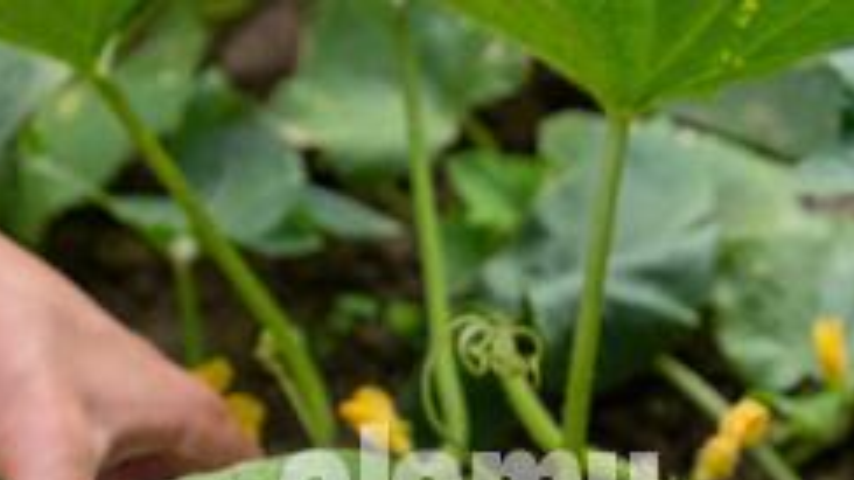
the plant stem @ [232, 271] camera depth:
1.28 metres
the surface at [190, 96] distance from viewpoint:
1.42 metres
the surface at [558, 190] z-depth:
1.40 metres
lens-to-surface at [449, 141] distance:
1.44 metres
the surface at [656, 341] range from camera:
1.37 metres
